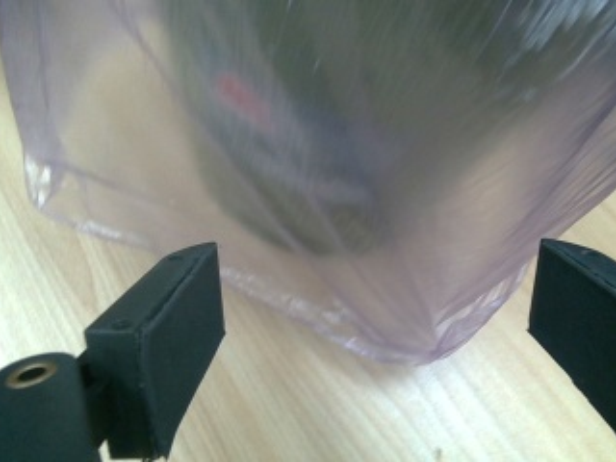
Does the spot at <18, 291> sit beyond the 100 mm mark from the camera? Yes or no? yes
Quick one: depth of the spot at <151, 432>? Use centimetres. 6.6 cm
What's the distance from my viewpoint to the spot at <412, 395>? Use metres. 0.216 m
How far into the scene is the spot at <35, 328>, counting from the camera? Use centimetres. 20.2 cm
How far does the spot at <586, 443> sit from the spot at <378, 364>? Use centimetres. 12.5 cm
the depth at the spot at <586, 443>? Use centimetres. 21.8 cm
